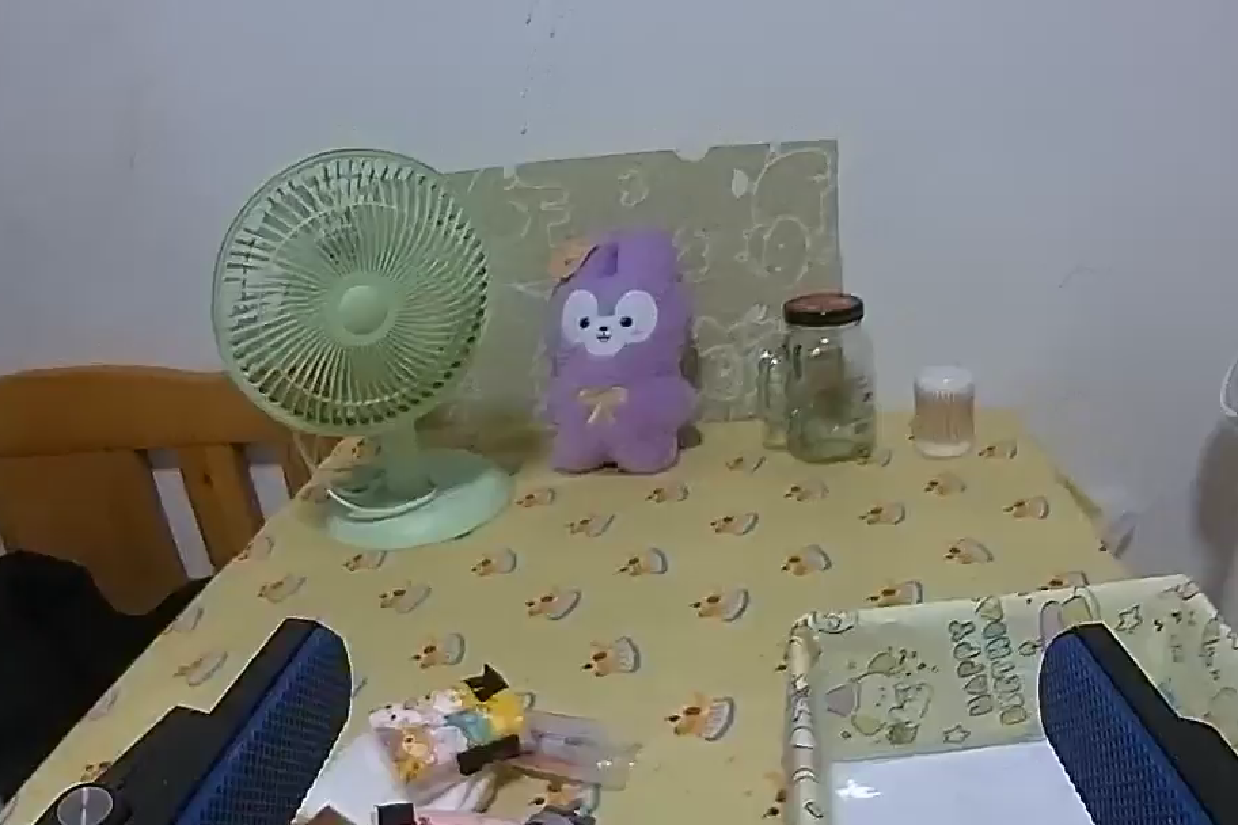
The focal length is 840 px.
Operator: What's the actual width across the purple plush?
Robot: 4.8 inches.
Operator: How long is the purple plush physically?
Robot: 8.8 inches.
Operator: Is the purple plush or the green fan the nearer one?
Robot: The green fan.
